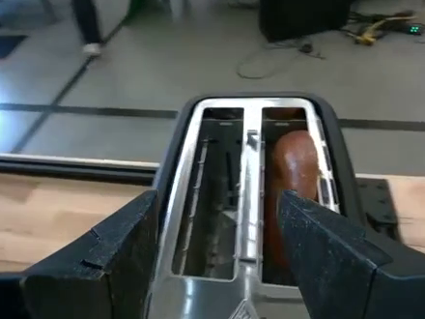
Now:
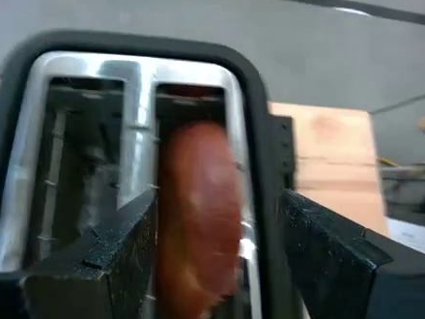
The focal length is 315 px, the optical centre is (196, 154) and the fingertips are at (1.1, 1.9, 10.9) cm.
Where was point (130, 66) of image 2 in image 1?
[248, 101]
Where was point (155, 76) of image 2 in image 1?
[262, 105]
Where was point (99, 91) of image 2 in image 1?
[229, 120]
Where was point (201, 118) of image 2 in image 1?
[292, 130]
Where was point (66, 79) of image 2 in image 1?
[212, 109]
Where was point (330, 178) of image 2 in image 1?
out of view
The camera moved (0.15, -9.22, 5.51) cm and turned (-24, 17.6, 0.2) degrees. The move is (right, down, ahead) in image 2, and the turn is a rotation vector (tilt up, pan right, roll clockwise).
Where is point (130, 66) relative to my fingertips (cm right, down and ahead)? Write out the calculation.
In image 1: (248, 101)
Lens distortion: small
With the camera's turn undone = (248, 101) rotated by (24, -17.6, -0.2) degrees = (149, -55)
Disparity in y = -55 - 66 = -121 px
Pixels from centre = -55 - 154 = -209 px
Depth = (focal length · move down - pixels from centre · move ahead) / disparity = (315 · (-9.22) - (-209) · 5.51) / (-121) = (-2904.3 - (-1151.59)) / (-121) = -1752.71 / (-121) = 14.5 cm
Right of the camera = (x - centre x) · depth / focal length = (130 - 196) · 14.5 / 315 = -3.0 cm
Down from the camera = (y - centre y) · depth / focal length = (66 - 154) · 14.5 / 315 = -4.1 cm
From the fingertips = (right, down, depth) - fingertips = (-3.0, -4.1, 14.5) - (1.1, 1.9, 10.9) = (-4.1, -6.0, 3.6) cm
Between the fingers? no
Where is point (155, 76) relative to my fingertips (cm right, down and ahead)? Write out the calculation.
In image 1: (262, 105)
Lens distortion: small
With the camera's turn undone = (262, 105) rotated by (24, -17.6, -0.2) degrees = (165, -48)
Disparity in y = -48 - 76 = -124 px
Pixels from centre = -48 - 154 = -202 px
Depth = (focal length · move down - pixels from centre · move ahead) / disparity = (315 · (-9.22) - (-202) · 5.51) / (-124) = (-2904.3 - (-1113.02)) / (-124) = -1791.28 / (-124) = 14.4 cm
Right of the camera = (x - centre x) · depth / focal length = (155 - 196) · 14.4 / 315 = -1.9 cm
Down from the camera = (y - centre y) · depth / focal length = (76 - 154) · 14.4 / 315 = -3.6 cm
From the fingertips = (right, down, depth) - fingertips = (-1.9, -3.6, 14.4) - (1.1, 1.9, 10.9) = (-3.0, -5.5, 3.5) cm
Between the fingers? no
